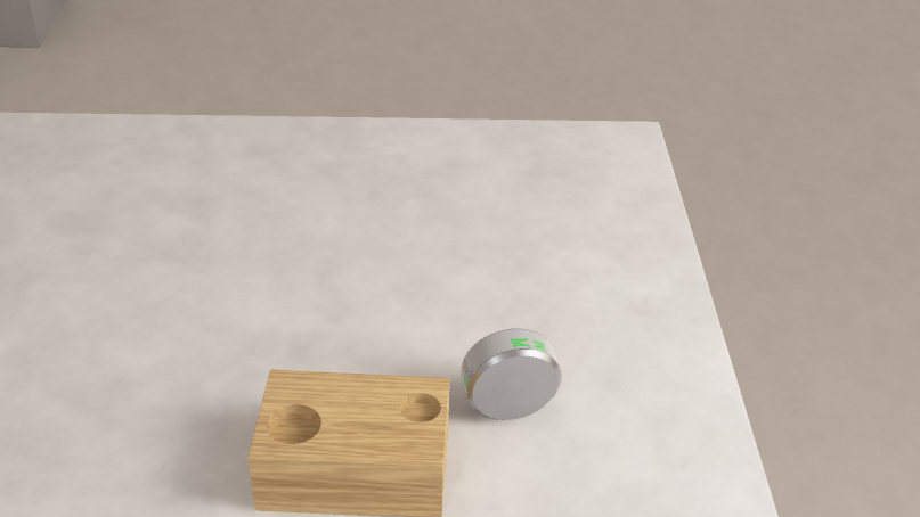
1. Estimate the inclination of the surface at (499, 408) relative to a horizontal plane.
about 90 deg
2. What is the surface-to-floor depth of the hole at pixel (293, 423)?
about 0.02m
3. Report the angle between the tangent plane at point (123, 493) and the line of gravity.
about 90 deg
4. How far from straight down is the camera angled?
about 52 deg
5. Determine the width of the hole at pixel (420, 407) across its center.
about 0.03m
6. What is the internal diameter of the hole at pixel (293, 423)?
about 0.04m
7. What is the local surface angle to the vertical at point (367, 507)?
about 0 deg
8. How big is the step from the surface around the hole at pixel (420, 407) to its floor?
about 0.01m
